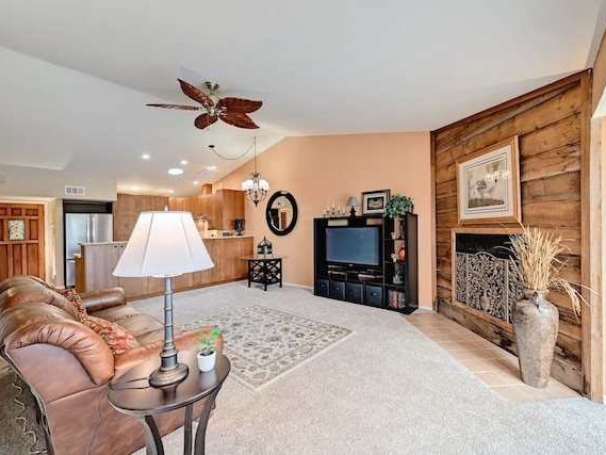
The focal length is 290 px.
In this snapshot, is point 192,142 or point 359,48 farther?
point 192,142

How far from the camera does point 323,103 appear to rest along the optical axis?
11.1 feet

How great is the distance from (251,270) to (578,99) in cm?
557

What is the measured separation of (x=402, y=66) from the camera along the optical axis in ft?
7.76

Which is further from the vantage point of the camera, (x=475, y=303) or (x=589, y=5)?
(x=475, y=303)

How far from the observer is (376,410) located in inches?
77.4

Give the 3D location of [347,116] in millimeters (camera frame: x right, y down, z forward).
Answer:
(590, -1452, 3744)

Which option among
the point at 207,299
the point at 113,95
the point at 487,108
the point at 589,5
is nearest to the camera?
the point at 589,5

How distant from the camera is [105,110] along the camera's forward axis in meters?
4.35

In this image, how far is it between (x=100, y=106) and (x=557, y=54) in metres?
5.26

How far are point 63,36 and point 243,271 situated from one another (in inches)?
206

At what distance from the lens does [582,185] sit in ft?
6.95

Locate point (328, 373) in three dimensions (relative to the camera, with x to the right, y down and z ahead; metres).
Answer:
(0.22, 1.26, 2.47)

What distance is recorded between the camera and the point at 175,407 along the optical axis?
1.19m

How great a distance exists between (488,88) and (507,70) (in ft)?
1.21

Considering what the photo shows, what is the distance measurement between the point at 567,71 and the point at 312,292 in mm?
4498

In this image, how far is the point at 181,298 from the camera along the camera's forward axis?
5.16m

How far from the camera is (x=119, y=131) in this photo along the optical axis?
4923mm

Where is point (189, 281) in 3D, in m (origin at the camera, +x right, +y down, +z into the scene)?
(-2.31, 1.10, 5.91)

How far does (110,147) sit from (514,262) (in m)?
6.40

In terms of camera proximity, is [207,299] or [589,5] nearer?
[589,5]

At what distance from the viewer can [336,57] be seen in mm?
2315

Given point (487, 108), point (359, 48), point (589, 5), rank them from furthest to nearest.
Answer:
point (487, 108) > point (359, 48) > point (589, 5)
